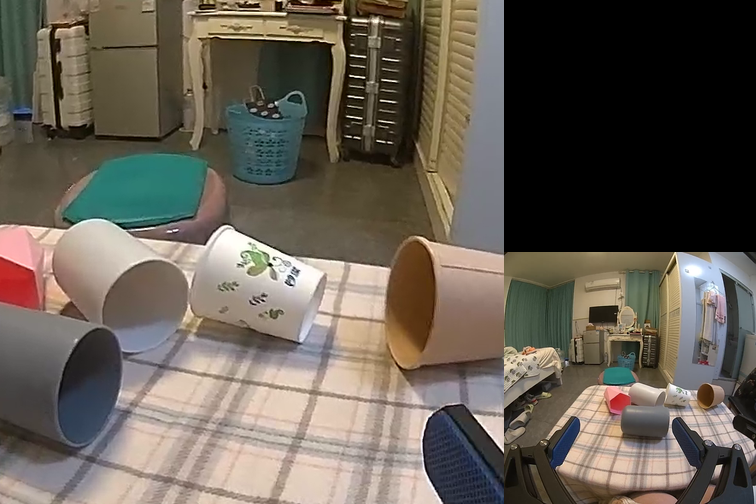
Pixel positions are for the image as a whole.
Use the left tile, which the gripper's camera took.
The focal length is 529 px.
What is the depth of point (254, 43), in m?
2.593
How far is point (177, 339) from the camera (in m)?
0.377
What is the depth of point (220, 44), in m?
2.633
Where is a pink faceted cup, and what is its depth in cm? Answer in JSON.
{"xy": [5, 269], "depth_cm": 36.2}
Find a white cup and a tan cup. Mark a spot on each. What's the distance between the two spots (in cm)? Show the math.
White cup: pixel (120, 284), depth ~ 34.0 cm
Tan cup: pixel (461, 302), depth ~ 29.3 cm
Gap in the image plane ~ 21.1 cm
Depth gap = 34.0 - 29.3 = 4.7 cm
Distance = sqrt(gap in the image plane**2 + depth gap**2) = sqrt(21.1**2 + 4.7**2) = 21.6 cm
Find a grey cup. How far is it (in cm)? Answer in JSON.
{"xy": [29, 371], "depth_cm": 25.6}
